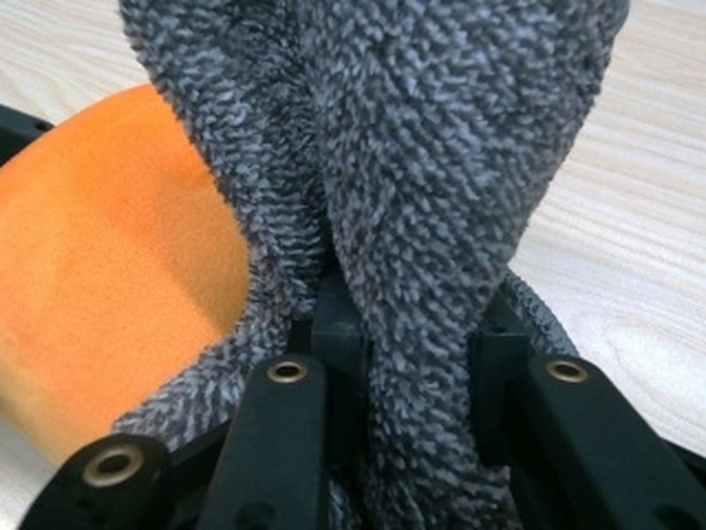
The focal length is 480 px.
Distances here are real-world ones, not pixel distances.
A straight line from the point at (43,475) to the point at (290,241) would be 6 inches long.
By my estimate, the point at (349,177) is 3 inches from the camera.
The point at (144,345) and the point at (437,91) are 3 inches apart.
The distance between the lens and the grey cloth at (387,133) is 3 inches.
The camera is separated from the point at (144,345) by 4 inches.
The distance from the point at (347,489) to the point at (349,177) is 2 inches.
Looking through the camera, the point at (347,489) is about 3 inches away.
